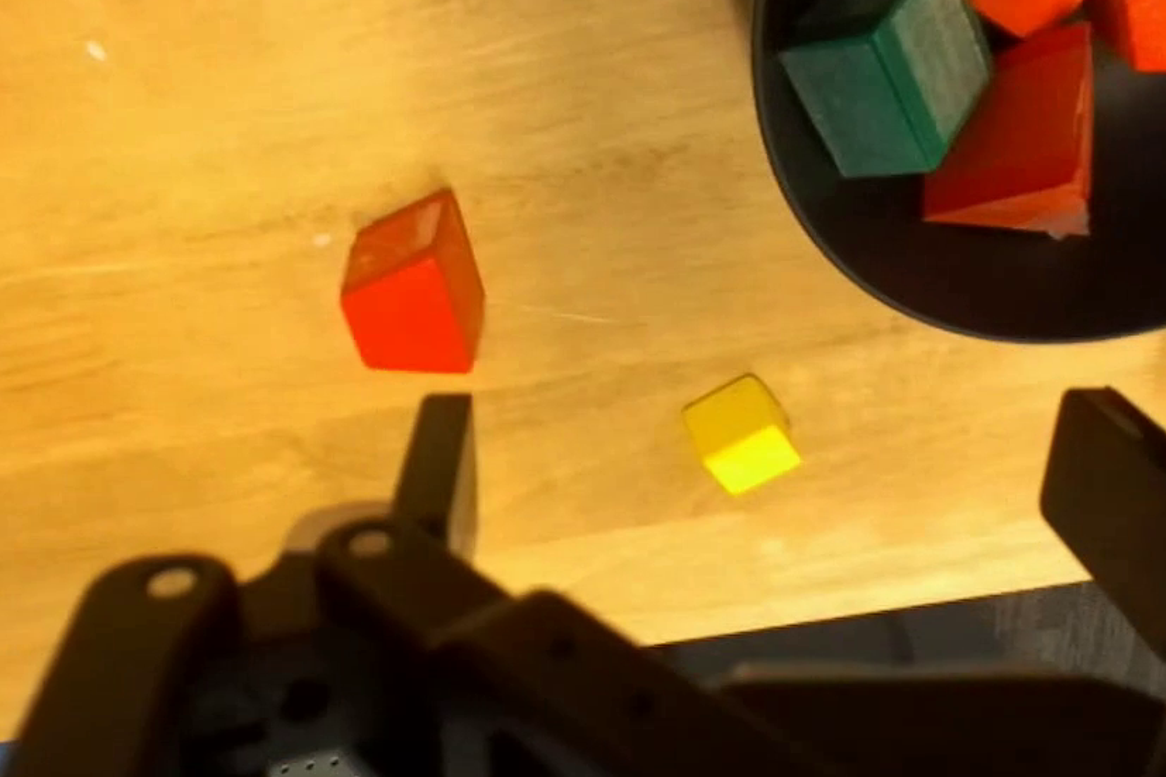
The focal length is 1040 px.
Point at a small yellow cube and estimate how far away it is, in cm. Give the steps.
Pixel: (742, 435)
Endpoints: (715, 388), (768, 483)
Span in the image = √((768 − 715)² + (483 − 388)²) = 109 px
True span ≈ 3.6 cm
Distance = focal length × true span / span in the image = 1040 × 3.6 / 109 = 34.3 cm
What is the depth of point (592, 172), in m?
0.29
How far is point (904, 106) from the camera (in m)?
0.24
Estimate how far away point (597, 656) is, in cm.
8.5
